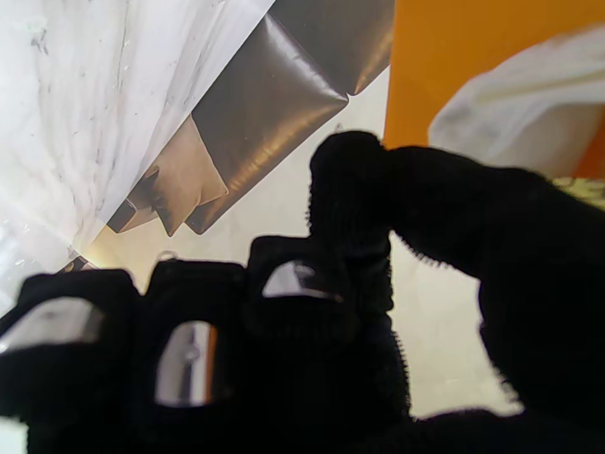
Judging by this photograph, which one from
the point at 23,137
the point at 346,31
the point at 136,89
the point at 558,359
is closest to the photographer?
the point at 558,359

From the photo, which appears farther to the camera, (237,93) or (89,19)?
(237,93)

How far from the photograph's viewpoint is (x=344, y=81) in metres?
0.536

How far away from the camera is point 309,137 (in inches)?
22.81

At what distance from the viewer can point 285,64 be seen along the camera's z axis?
0.538m

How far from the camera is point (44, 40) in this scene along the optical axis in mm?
173

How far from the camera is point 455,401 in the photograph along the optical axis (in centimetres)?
76.6

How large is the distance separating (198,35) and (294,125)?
0.244m

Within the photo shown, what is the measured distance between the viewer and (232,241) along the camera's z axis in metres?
0.690

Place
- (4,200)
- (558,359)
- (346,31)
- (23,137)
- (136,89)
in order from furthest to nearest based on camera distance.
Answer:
(346,31) > (136,89) > (4,200) > (23,137) > (558,359)

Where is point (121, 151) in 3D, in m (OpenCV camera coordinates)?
(-0.241, -0.100, 0.433)

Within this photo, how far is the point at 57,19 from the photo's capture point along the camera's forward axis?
170mm

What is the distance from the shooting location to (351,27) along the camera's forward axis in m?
0.504

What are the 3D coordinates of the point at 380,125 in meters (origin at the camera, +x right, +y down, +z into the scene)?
(0.119, -0.158, 0.555)

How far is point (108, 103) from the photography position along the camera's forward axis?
293mm

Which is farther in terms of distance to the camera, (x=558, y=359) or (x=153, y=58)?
(x=153, y=58)

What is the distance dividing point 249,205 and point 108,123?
1.125 feet

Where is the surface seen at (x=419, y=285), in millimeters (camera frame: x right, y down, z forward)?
(211, 107, 660)

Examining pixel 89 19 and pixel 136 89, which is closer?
pixel 89 19

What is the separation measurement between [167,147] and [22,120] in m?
0.434

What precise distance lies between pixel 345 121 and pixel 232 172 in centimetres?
21.9

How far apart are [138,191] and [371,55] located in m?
0.503

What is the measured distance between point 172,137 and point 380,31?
0.388 m
